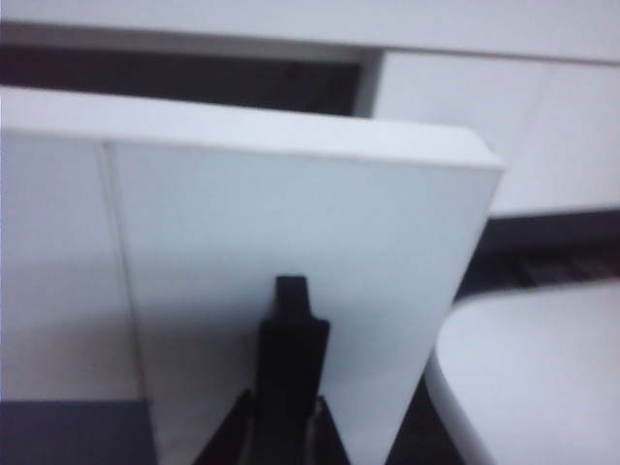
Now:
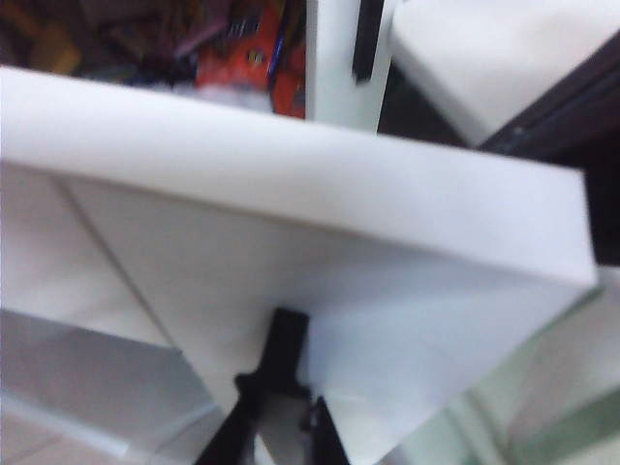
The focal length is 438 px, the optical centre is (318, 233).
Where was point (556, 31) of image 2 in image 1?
[595, 363]
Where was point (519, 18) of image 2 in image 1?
[540, 332]
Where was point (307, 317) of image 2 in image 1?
moved
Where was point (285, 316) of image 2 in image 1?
moved
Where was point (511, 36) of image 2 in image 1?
[532, 364]
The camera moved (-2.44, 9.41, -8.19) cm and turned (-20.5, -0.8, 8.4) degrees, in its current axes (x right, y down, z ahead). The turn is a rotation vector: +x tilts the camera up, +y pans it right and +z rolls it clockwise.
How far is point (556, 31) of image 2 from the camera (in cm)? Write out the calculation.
Match in image 1: (595, 363)
Lens distortion: small
Corrected for the turn = (595, 363) rotated by (20.5, 0.8, -8.4) degrees = (601, 162)
Shift in y = 162 − 31 = 131 px
Pixels from centre = 162 − 233 = -71 px
Depth = (focal length × move down − pixels from centre × move ahead) / shift = (438 × 9.41 − (-71) × (-8.19)) / 131 = (4121.58 − 581.49) / 131 = 3540.09 / 131 = 27.0 cm
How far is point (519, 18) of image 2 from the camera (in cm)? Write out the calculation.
Match in image 1: (540, 332)
Lens distortion: small
Corrected for the turn = (540, 332) rotated by (20.5, 0.8, -8.4) degrees = (548, 140)
Shift in y = 140 − 18 = 122 px
Pixels from centre = 140 − 233 = -93 px
Depth = (focal length × move down − pixels from centre × move ahead) / shift = (438 × 9.41 − (-93) × (-8.19)) / 122 = (4121.58 − 761.67) / 122 = 3359.91 / 122 = 27.5 cm
